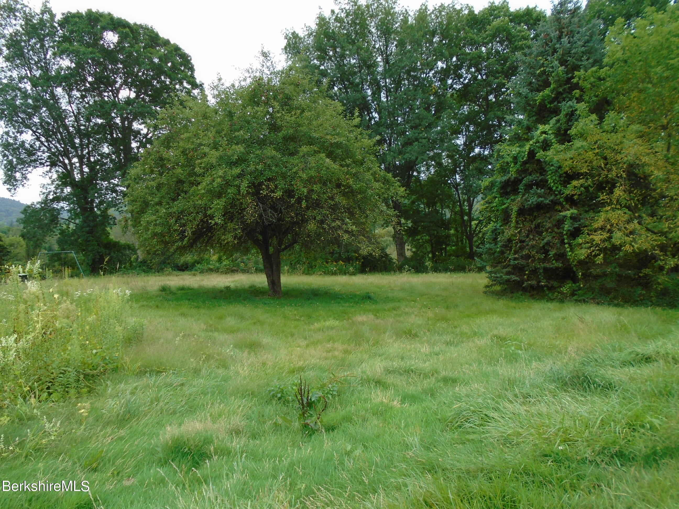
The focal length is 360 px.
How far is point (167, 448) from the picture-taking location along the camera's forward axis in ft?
10.0

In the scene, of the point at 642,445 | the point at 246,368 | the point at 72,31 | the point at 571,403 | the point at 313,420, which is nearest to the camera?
the point at 642,445

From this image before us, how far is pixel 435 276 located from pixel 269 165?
13662 mm

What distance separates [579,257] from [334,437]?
10.7 meters

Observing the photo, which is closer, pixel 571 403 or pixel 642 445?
pixel 642 445

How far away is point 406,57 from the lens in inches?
962

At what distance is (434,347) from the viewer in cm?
675

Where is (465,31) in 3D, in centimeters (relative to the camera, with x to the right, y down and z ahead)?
(935, -1659, 2672)

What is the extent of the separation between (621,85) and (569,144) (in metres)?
1.98

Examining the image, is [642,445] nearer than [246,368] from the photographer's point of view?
Yes

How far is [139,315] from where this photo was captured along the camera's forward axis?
9367 millimetres

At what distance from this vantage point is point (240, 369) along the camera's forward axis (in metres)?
5.36

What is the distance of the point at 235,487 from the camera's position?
2.47 meters

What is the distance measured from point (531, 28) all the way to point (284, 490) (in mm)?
33051

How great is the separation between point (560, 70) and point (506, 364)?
38.3 feet

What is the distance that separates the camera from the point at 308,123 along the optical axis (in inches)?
482

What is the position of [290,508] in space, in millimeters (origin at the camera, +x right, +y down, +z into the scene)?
(-300, 1568, 2223)

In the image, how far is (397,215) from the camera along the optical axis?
18.1 metres

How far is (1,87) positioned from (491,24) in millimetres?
32068

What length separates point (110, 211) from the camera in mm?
26984

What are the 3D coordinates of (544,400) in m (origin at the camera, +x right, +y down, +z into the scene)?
(1.87, 1.33, 3.27)

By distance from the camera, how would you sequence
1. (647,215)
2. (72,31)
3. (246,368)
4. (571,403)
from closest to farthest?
(571,403)
(246,368)
(647,215)
(72,31)
